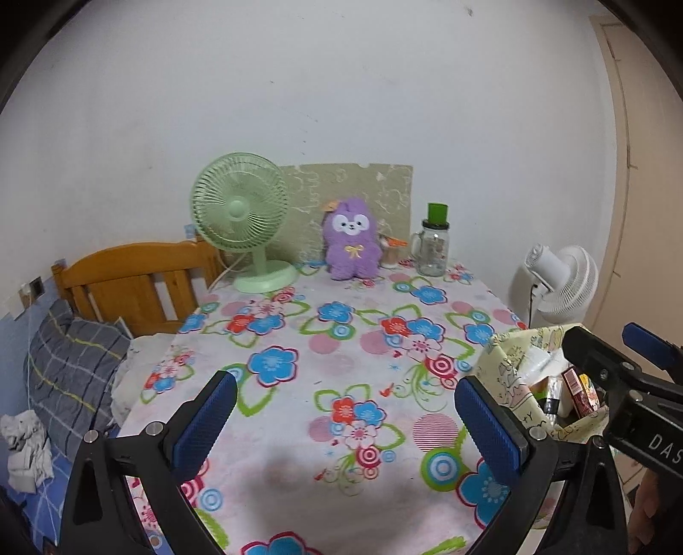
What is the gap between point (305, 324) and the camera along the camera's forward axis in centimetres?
49.0

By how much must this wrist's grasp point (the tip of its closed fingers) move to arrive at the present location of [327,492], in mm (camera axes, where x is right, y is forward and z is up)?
(-18, 85, -164)

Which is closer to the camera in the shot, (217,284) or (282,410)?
(282,410)

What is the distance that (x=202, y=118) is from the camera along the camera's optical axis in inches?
21.25

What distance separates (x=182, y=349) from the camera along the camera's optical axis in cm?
41.6

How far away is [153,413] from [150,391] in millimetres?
49

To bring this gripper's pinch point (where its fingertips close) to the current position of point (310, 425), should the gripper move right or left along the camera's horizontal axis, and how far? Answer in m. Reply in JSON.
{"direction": "left", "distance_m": 0.041}

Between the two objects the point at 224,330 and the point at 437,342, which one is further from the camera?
the point at 224,330

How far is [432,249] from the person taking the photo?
2.104 ft

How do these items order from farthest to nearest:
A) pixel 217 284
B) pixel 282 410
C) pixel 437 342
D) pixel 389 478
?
pixel 217 284 → pixel 437 342 → pixel 282 410 → pixel 389 478

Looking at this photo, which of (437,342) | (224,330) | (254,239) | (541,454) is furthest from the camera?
(254,239)

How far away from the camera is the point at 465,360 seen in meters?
0.386

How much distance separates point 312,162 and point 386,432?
65.9 cm

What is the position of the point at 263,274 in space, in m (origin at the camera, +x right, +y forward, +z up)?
(-0.207, 0.647, 0.060)

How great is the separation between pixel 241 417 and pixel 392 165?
698 millimetres

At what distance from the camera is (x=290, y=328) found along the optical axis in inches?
18.96

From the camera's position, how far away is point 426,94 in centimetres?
55.9

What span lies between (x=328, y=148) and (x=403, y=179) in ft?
0.751

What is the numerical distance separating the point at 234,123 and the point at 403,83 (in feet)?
1.596

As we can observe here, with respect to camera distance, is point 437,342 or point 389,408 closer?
point 389,408

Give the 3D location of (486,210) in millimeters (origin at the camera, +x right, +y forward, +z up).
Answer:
(464, 735, 286)

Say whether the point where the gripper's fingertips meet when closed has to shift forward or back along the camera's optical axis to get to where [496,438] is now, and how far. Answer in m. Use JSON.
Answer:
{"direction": "back", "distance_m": 0.061}

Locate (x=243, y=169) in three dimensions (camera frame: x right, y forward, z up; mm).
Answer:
(-197, 442, 252)

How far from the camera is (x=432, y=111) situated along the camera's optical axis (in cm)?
58.5

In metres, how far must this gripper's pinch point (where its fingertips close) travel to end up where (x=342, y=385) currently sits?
0.239

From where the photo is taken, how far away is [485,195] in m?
0.710

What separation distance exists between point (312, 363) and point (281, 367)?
4.8 cm
